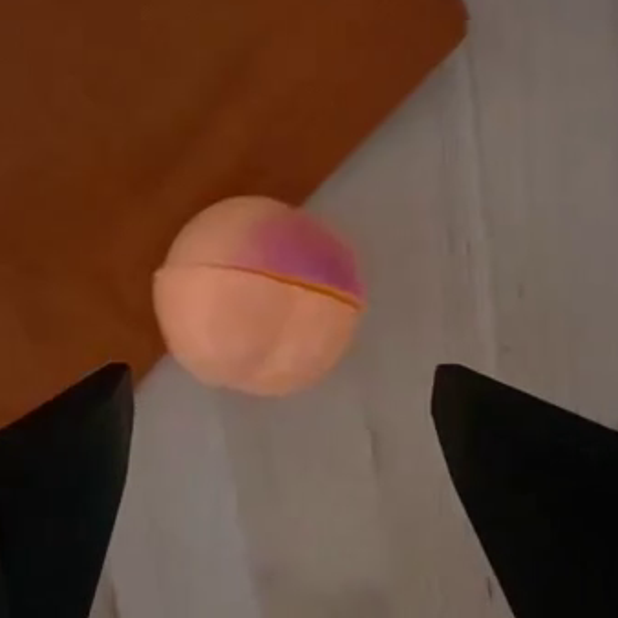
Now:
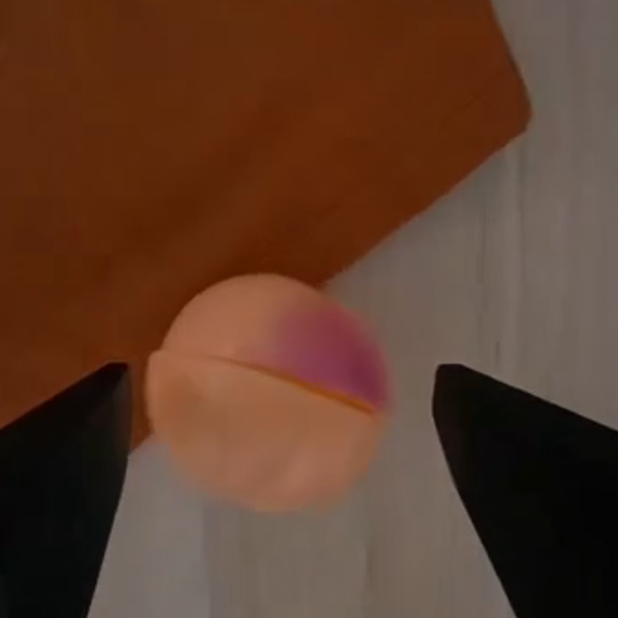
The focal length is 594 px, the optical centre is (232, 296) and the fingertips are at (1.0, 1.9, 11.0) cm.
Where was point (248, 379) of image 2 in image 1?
[235, 279]
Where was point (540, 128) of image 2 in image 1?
[482, 42]
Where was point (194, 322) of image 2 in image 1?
[189, 242]
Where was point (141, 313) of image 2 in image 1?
[145, 238]
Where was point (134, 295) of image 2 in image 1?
[137, 224]
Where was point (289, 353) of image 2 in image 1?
[272, 258]
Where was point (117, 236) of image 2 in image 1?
[117, 176]
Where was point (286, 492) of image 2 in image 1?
[277, 373]
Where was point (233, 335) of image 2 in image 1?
[222, 249]
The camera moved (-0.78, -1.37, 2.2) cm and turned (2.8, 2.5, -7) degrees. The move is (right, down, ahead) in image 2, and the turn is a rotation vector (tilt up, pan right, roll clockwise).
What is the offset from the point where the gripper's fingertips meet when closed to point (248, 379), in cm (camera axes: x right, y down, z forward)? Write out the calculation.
In image 1: (235, 279)
Lens distortion: small
With the camera's turn undone = (235, 279) rotated by (-2.8, -2.5, 7) degrees = (209, 307)
Shift in y = 307 - 379 = -72 px
Pixels from centre = 307 - 296 = 11 px
Depth = (focal length * move down - pixels from centre * move ahead) / shift = (594 * (-1.37) - 11 * 2.2) / (-72) = (-813.78 - 24.2) / (-72) = -837.98 / (-72) = 11.6 cm
Right of the camera = (x - centre x) * depth / focal length = (248 - 232) * 11.6 / 594 = 0.3 cm
Down from the camera = (y - centre y) * depth / focal length = (379 - 296) * 11.6 / 594 = 1.6 cm
From the fingertips = (right, down, depth) - fingertips = (0.3, 1.6, 11.6) - (1.0, 1.9, 11.0) = (-0.7, -0.3, 0.6) cm
Is that point where the fingertips would close? maybe
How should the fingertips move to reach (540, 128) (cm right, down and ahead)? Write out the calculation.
In image 1: (482, 42)
Lens distortion: small
With the camera's turn undone = (482, 42) rotated by (-2.8, -2.5, 7) degrees = (474, 109)
Shift in x = 474 - 540 = -66 px
Pixels from centre = 474 - 232 = 242 px
Depth = (focal length * move right - pixels from centre * move ahead) / shift = (594 * (-0.78) - 242 * 2.2) / (-66) = (-463.32 - 532.4) / (-66) = -995.72 / (-66) = 15.1 cm
Right of the camera = (x - centre x) * depth / focal length = (540 - 232) * 15.1 / 594 = 7.8 cm
Down from the camera = (y - centre y) * depth / focal length = (128 - 296) * 15.1 / 594 = -4.3 cm
From the fingertips = (right, down, depth) - fingertips = (7.8, -4.3, 15.1) - (1.0, 1.9, 11.0) = (6.8, -6.2, 4.1) cm
Is that point where the fingertips would close? no
